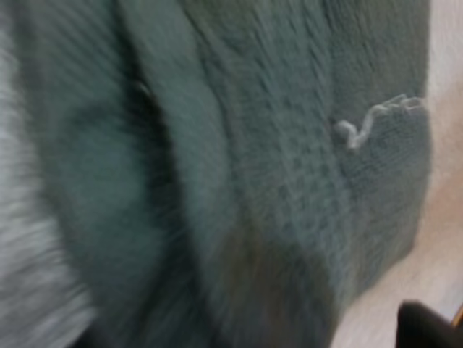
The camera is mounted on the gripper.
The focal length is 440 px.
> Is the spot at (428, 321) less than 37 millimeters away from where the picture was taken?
no
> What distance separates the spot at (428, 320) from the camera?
The camera is 67 millimeters from the spot at (428, 320).
